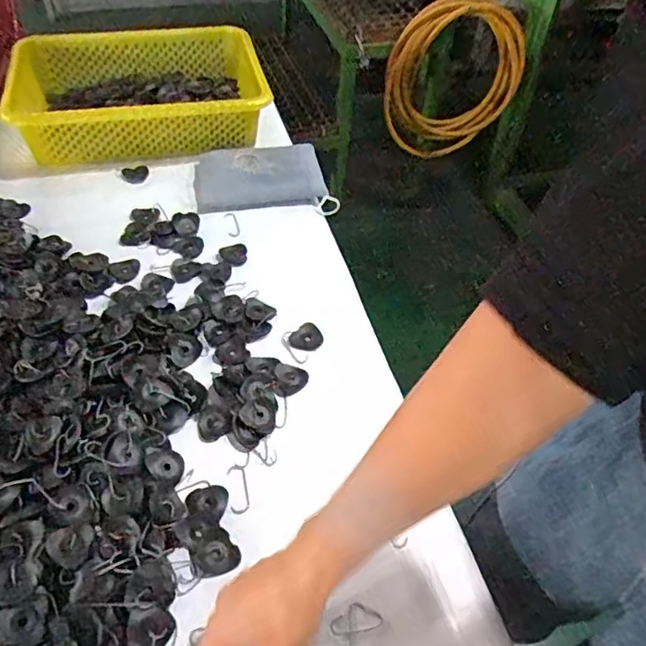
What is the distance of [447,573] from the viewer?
483mm

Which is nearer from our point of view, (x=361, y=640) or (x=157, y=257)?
(x=361, y=640)

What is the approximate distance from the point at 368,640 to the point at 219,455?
198 mm

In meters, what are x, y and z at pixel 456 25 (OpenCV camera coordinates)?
(0.322, -0.722, 1.434)

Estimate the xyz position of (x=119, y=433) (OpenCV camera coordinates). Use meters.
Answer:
(-0.182, 0.099, 0.517)

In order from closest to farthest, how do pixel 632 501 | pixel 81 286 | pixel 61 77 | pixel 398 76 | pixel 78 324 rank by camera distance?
1. pixel 632 501
2. pixel 78 324
3. pixel 81 286
4. pixel 61 77
5. pixel 398 76

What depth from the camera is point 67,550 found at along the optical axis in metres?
0.45

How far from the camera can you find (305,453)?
1.779 feet

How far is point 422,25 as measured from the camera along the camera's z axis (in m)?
1.43

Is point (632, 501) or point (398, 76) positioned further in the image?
point (398, 76)

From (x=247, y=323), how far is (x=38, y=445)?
23.8cm

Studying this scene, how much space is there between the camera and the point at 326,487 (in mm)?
518

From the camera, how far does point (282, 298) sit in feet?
2.18

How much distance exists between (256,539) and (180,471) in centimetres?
9.0

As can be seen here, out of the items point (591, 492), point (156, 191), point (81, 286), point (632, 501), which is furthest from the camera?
point (156, 191)

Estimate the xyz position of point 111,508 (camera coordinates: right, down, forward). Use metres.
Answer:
(-0.176, 0.154, 0.480)

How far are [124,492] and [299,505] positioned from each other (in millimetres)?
149

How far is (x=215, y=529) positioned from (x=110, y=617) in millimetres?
99

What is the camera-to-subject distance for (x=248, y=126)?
84.3cm

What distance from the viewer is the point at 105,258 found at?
69.2 centimetres

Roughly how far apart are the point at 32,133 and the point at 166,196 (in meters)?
0.18

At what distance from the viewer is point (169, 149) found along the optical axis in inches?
33.00

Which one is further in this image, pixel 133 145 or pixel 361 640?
pixel 133 145
